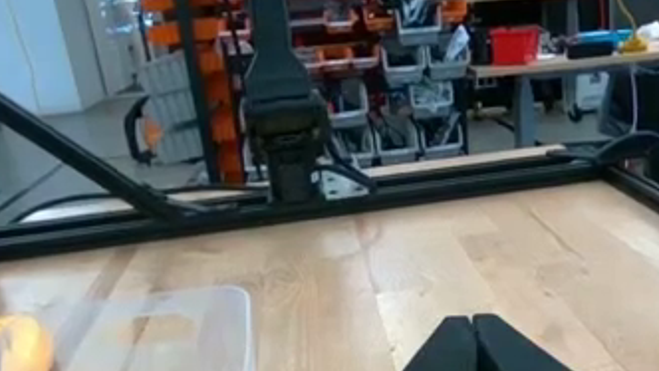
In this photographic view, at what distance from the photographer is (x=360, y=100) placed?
2.345m

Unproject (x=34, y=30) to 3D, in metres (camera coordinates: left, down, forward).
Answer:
(2.095, -1.099, 4.997)

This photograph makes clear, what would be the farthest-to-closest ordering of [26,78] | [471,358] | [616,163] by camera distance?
[26,78] → [616,163] → [471,358]

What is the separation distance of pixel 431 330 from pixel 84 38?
523.8 centimetres

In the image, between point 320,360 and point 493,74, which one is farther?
point 493,74

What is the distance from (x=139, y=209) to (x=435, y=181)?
0.331 m

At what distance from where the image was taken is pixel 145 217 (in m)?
0.749

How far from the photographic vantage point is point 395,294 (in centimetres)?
52.2

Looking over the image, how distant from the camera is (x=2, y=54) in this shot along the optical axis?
502.9 centimetres

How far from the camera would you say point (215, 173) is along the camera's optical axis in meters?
2.729

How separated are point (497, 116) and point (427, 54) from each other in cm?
160.8

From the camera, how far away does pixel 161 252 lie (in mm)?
685

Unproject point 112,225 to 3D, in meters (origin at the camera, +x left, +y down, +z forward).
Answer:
(0.234, 0.045, 0.735)

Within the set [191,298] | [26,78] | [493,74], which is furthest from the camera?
[26,78]

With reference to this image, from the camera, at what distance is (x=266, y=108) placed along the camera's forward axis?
2.257 feet

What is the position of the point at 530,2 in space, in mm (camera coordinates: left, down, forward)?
(-1152, -1037, 3637)

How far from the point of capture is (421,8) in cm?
221.9

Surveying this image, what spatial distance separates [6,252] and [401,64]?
176.0 cm

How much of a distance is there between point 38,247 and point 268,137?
0.892ft

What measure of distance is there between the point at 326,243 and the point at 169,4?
7.161 feet

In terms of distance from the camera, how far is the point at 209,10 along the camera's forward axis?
101.15 inches

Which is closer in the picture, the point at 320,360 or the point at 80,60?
the point at 320,360

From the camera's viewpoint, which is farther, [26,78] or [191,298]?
[26,78]
